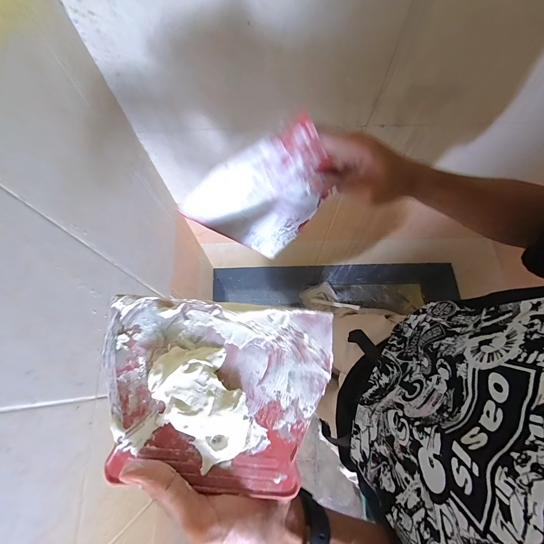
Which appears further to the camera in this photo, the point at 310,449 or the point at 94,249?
the point at 310,449

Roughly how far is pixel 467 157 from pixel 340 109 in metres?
0.34

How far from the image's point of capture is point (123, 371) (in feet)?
0.70

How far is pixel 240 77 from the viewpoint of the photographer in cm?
46.3

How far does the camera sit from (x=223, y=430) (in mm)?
199

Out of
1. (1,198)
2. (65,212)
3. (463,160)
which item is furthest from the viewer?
(463,160)

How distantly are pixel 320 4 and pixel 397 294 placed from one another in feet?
4.69

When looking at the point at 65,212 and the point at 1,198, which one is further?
the point at 65,212

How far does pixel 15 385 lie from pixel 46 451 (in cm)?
9.7

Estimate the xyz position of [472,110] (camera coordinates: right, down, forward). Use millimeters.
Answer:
(387, -312, 540)

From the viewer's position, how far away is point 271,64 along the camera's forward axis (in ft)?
1.46

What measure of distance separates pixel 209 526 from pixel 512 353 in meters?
0.26

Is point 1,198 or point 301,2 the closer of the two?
point 1,198

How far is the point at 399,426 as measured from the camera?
1.007ft

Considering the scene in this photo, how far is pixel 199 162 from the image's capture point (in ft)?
2.10

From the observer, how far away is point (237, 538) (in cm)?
17.8

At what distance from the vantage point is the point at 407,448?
287 mm

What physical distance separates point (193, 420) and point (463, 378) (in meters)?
0.25

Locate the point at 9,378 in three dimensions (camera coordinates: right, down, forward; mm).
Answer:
(-246, 100, 261)

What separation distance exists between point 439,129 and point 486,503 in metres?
0.62

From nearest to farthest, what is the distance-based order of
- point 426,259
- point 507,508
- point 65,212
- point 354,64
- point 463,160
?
point 507,508
point 65,212
point 354,64
point 463,160
point 426,259

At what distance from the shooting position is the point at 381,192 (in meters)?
0.30

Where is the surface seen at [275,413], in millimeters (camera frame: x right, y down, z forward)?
(3, 105, 207)
